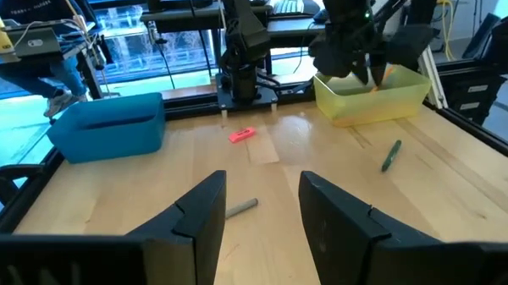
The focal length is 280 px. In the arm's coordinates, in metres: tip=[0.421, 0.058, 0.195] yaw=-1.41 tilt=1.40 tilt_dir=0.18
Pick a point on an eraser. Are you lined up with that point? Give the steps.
Eraser: at (247, 133)
Spot straight below the gripper: below the picture
Error right in the picture ≈ -0.016 m
Error up in the picture ≈ 0.361 m
Picture right, in the arm's axes = (cos(yaw), sin(yaw)) = (cos(-1.41), sin(-1.41)) = (0.160, -0.987)
Picture up, in the arm's axes = (-sin(yaw), cos(yaw)) = (0.987, 0.160)
Move = error right · picture right + error up · picture up = -0.016 · (0.160, -0.987) + 0.361 · (0.987, 0.160) = (0.354, 0.074) m
New position = tip + move = (0.421, 0.058) + (0.354, 0.074) = (0.775, 0.132) m
Distance to move = √(0.354² + 0.074²) = 0.362 m
Lined up (within 0.02 m)? 0.362 ≥ 0.02, so no
